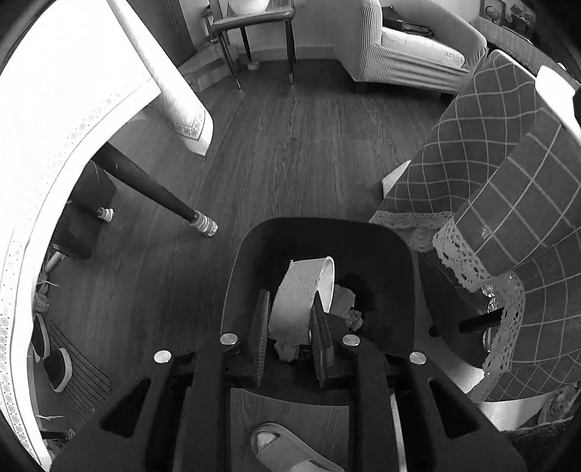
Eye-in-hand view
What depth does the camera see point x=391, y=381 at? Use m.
Depth: 0.063 metres.

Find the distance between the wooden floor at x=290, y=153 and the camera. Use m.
The depth is 0.731 metres.

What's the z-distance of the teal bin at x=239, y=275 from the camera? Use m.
Estimated at 0.278 metres.

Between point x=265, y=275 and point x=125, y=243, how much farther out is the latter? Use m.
Point x=125, y=243 is 0.272 metres farther back.

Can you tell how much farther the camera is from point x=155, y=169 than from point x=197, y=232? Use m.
Estimated 0.163 metres.

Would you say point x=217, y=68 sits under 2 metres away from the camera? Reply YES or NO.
YES

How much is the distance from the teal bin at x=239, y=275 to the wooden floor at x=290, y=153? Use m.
My estimate is 0.575 metres.

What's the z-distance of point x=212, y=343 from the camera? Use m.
Depth: 0.075 metres.

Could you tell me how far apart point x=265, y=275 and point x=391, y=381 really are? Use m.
Approximately 0.320 metres.

